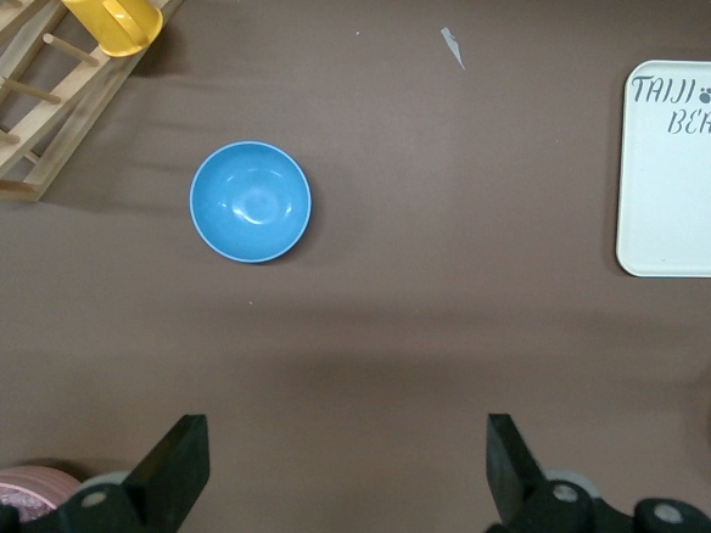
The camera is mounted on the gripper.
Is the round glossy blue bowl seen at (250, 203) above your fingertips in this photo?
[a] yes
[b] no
a
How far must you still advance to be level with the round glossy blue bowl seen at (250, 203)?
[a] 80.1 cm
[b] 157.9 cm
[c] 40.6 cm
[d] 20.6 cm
c
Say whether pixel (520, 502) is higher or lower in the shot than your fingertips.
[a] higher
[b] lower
b
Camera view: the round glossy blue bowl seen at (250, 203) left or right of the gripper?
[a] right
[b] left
b
